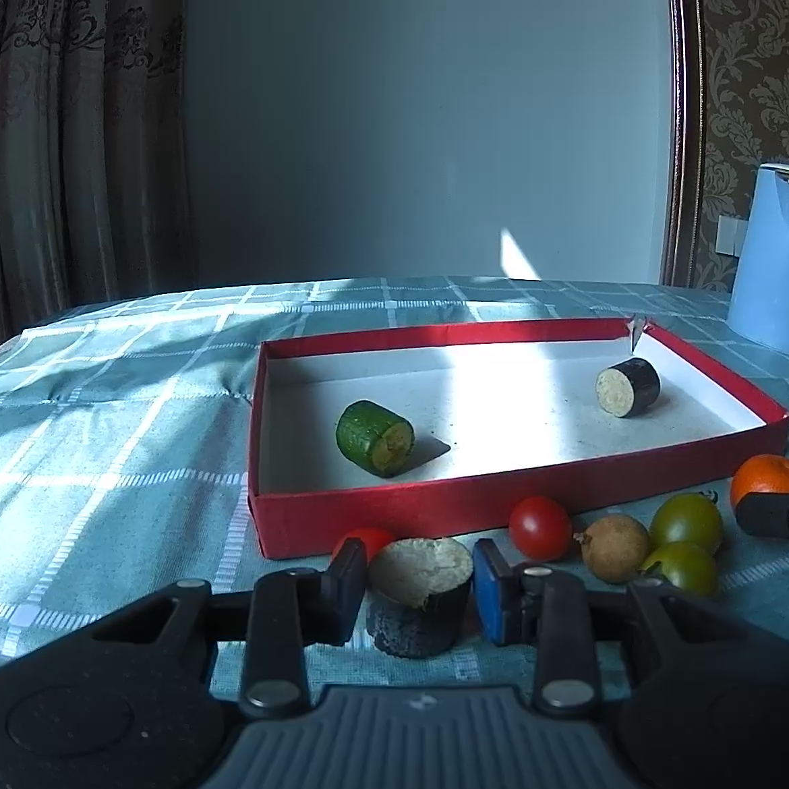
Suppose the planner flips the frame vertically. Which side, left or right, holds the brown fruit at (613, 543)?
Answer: right
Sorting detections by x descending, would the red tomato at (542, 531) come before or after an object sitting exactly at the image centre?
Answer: before
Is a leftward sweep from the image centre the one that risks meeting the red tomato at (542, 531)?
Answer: no
